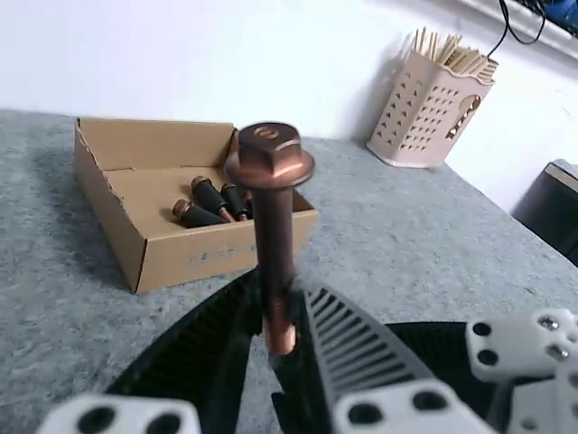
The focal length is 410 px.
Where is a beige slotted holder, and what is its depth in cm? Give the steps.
Pixel: (430, 108)
Edges: (405, 166), (449, 71)
Apparent size = sqrt((449 - 405)**2 + (166 - 71)**2) = 105 px
True size ~ 15.2 cm
Depth = focal length * true size / apparent size = 410 * 15.2 / 105 = 59.4 cm
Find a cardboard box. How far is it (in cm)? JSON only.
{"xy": [135, 166], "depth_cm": 38.7}
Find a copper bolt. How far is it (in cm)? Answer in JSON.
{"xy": [269, 165], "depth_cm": 9.8}
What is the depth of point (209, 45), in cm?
46.4
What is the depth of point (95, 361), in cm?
22.7
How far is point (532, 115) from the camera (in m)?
0.855
